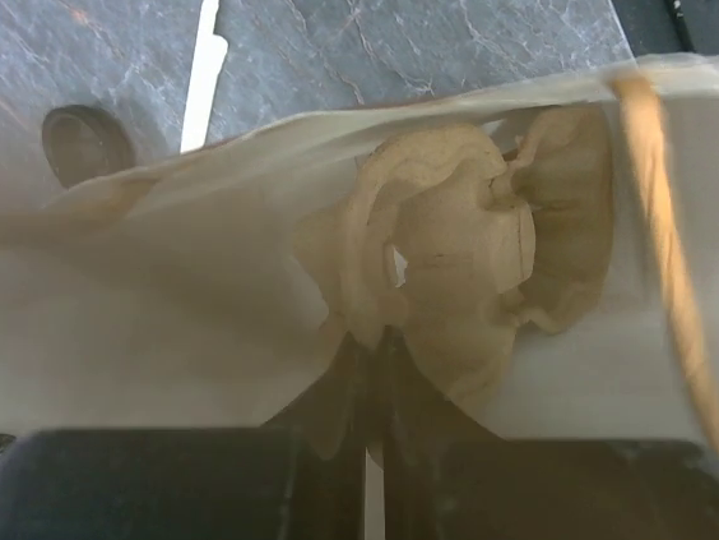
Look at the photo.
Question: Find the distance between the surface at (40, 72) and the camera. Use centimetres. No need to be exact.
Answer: Around 50 centimetres.

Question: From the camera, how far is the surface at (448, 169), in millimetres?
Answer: Roughly 158 millimetres.

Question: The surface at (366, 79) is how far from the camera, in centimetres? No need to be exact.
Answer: Looks like 35 centimetres.

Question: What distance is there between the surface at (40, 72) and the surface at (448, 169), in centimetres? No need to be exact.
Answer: Just about 51 centimetres.

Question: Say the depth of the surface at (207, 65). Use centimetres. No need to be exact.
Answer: 41 centimetres or so.

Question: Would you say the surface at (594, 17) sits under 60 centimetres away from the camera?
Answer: Yes.

